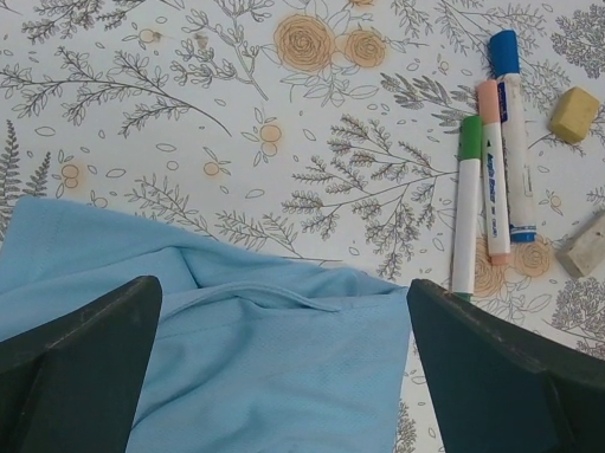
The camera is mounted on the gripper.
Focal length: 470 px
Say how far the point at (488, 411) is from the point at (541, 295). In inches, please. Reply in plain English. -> About 9.7 inches apart.
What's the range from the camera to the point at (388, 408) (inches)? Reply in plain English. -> The depth is 10.1 inches.
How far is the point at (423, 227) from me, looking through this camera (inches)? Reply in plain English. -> Its depth is about 11.7 inches.
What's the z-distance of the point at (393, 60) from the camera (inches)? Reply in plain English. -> The point at (393, 60) sits about 12.2 inches away.
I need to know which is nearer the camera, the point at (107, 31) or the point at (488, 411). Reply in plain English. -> The point at (488, 411) is in front.
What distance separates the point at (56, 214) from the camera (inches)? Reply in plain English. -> Maybe 9.5 inches.
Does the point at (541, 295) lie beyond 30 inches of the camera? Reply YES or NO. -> NO
